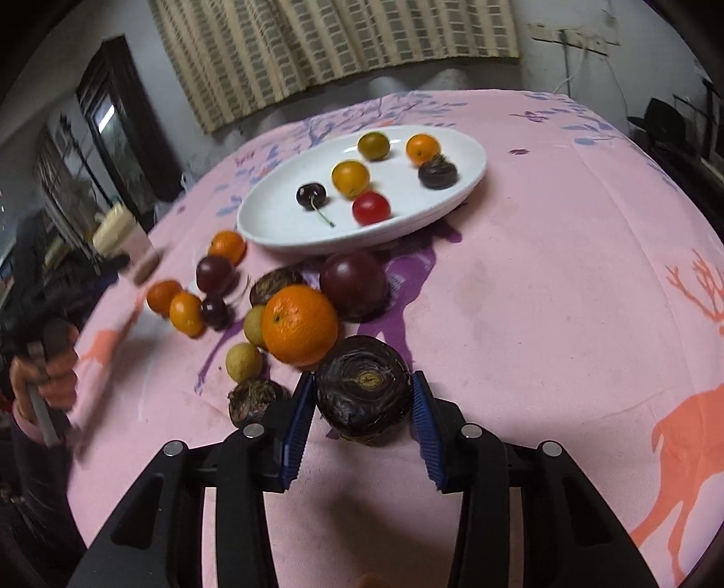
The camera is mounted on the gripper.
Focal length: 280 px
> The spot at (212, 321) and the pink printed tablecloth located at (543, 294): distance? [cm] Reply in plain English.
It comes to 23.3 cm.
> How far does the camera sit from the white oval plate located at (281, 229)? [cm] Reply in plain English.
Around 25.8 cm.
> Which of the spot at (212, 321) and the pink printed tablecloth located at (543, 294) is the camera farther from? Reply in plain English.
It would be the spot at (212, 321).
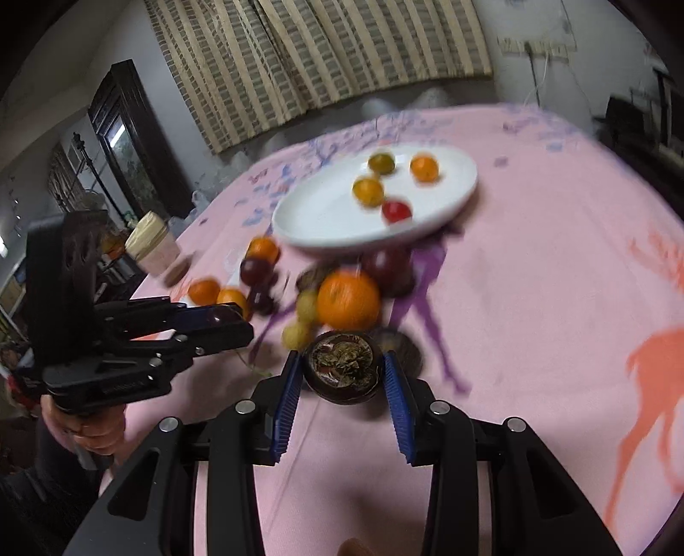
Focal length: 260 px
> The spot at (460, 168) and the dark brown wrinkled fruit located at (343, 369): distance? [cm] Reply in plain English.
It comes to 28.3 cm.
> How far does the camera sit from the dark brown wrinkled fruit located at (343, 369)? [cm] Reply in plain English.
Around 11.1 cm.
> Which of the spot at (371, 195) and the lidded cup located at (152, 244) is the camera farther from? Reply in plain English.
It would be the lidded cup located at (152, 244).
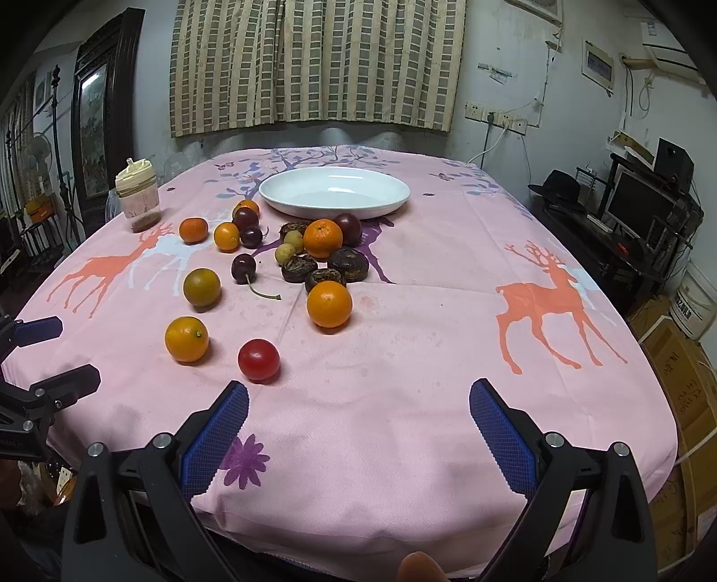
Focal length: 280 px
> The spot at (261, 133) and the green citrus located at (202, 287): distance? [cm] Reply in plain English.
It comes to 127.6 cm.
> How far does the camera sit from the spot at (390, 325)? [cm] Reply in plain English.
Around 23.2 cm.
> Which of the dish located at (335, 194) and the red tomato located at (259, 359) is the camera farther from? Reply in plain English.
It would be the dish.
